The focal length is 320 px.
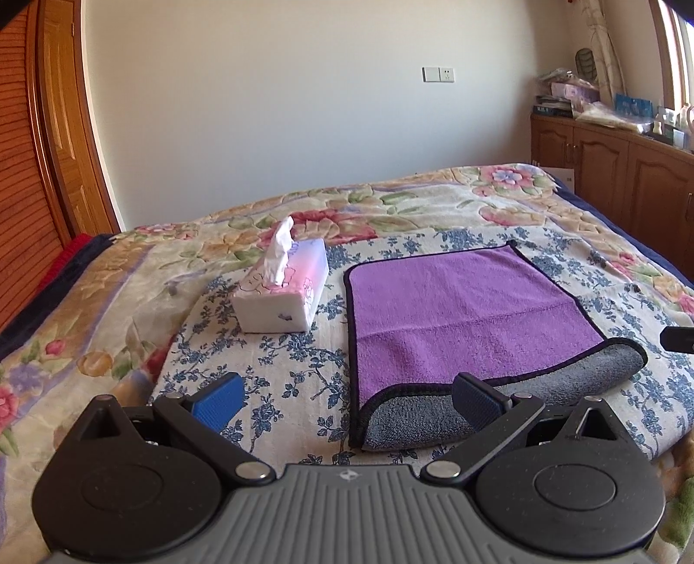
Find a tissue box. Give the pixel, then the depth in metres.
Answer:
(282, 290), 0.343 metres

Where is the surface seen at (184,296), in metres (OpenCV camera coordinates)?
(-0.292, -0.007, 0.520)

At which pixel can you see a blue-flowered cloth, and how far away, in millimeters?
(277, 369), 317 millimeters

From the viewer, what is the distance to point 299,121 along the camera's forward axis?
1400mm

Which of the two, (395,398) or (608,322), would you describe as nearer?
(395,398)

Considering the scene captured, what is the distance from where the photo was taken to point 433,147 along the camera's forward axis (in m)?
1.526

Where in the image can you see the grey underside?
(433,416)

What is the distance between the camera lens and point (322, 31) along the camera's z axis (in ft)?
3.759

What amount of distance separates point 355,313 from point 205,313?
220mm

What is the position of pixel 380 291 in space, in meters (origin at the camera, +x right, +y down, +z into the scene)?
(0.039, -0.011, 0.413)

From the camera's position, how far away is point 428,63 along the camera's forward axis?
127.2 centimetres

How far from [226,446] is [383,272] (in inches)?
15.82

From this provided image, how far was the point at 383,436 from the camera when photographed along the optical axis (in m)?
0.214

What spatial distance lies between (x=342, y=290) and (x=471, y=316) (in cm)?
17.7

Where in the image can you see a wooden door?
(52,129)

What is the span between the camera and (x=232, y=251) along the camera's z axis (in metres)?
0.665

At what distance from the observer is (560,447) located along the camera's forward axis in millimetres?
60

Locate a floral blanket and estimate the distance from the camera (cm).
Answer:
(390, 203), 78.6 cm

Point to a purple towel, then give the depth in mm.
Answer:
(459, 308), 359 mm

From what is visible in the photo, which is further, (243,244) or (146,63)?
(146,63)

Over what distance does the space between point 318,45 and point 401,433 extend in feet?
5.413

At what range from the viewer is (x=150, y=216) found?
5.076 ft
